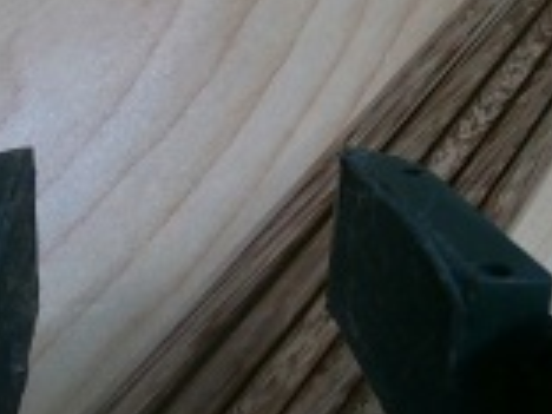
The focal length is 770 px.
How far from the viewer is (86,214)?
0.416 feet

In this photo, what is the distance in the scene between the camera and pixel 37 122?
13.2 cm

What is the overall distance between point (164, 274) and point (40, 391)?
0.028m

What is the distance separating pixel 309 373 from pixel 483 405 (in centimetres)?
4.7

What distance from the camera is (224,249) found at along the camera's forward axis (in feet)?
0.433

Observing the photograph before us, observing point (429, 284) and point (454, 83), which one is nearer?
point (429, 284)

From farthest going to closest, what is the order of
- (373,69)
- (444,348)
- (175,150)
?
1. (373,69)
2. (175,150)
3. (444,348)

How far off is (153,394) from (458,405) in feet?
0.166

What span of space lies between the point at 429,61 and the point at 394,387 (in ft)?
0.289

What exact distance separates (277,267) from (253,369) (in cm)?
1.8

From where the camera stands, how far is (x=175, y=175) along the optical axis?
13.6 centimetres

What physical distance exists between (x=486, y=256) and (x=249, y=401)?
0.166ft

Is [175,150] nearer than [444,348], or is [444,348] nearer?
[444,348]

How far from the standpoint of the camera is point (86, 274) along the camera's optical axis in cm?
12.2

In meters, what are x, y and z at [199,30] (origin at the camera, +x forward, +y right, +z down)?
(0.153, -0.016, -0.035)

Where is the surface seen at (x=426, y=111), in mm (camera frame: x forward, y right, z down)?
(152, 27, -18)

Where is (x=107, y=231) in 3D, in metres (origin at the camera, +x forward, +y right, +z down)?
(0.127, -0.028, 0.004)

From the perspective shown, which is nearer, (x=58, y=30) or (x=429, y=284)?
(x=429, y=284)

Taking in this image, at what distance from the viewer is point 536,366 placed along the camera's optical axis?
3.08 inches

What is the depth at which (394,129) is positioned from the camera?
0.496 ft

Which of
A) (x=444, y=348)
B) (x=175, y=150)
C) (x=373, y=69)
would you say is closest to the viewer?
(x=444, y=348)

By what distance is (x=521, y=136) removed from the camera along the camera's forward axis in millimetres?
157

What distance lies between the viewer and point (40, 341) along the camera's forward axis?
0.377ft
